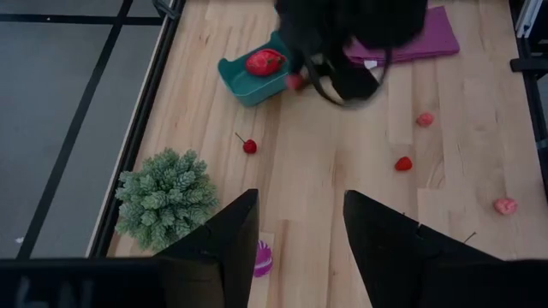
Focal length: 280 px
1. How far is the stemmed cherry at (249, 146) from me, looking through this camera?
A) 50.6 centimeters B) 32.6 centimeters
A
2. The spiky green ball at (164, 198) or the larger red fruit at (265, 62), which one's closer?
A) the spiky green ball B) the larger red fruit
A
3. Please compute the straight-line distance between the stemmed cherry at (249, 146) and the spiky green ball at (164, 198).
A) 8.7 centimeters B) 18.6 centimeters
B
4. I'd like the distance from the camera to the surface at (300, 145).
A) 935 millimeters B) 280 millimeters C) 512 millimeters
C
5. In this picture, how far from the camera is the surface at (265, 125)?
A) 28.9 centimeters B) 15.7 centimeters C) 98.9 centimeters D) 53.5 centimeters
D
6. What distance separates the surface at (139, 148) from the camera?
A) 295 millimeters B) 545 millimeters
B
